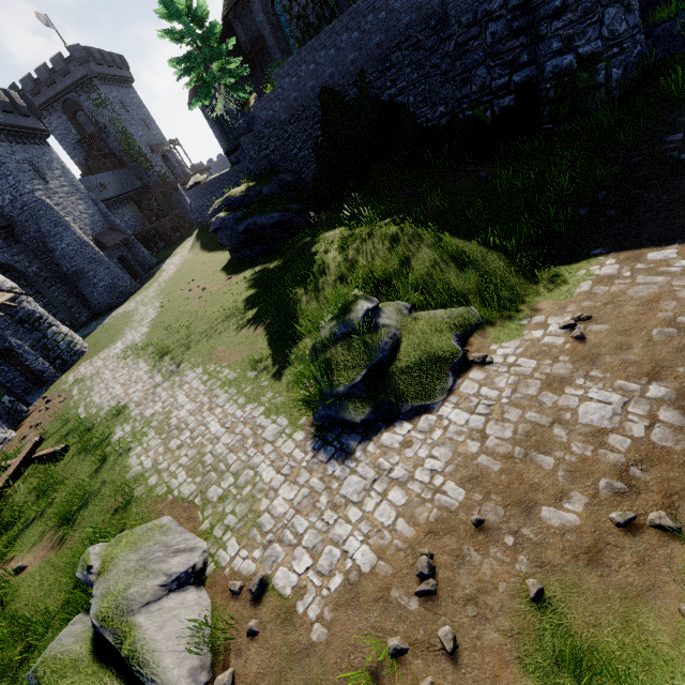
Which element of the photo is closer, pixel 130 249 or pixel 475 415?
pixel 475 415

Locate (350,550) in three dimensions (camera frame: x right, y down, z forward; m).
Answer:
(0.12, 3.09, 5.09)

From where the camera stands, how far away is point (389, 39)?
44.2 feet

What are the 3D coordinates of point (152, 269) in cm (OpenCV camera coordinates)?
(-1995, -770, 3597)

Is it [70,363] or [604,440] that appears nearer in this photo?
[604,440]

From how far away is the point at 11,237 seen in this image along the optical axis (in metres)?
25.9

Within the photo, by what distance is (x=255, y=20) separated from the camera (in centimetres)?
2542

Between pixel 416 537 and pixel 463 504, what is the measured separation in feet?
2.71

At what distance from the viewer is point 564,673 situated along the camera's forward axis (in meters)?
3.32

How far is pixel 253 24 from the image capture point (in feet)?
84.4

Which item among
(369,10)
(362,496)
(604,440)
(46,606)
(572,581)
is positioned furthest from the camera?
(369,10)

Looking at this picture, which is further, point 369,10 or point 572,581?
point 369,10

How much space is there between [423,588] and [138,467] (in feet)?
25.5

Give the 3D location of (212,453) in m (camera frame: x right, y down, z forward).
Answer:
(-3.13, 2.67, 8.24)

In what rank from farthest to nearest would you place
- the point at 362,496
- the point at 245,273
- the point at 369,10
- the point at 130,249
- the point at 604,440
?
1. the point at 130,249
2. the point at 245,273
3. the point at 369,10
4. the point at 362,496
5. the point at 604,440

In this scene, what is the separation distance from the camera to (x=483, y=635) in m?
3.79

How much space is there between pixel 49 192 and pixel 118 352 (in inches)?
787

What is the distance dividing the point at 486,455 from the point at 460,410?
1.00 m

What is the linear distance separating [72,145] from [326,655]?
64.5 meters

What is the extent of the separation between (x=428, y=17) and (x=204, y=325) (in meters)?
14.7

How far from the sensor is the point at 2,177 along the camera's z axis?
24.8 m

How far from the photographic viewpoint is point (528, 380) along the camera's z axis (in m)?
6.00

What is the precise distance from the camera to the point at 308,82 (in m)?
17.1
